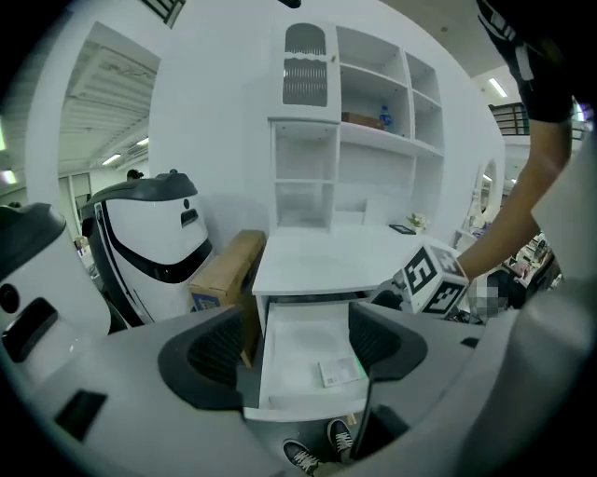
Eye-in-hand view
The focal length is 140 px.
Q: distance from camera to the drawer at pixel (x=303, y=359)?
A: Roughly 33.7 cm.
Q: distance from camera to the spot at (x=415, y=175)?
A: Roughly 79.8 cm.
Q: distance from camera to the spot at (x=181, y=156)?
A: Roughly 81.2 cm.
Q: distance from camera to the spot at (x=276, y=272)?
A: Roughly 41.5 cm.
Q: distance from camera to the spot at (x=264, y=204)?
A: Roughly 95.0 cm.
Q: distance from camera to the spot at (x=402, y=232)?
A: Roughly 76.5 cm.
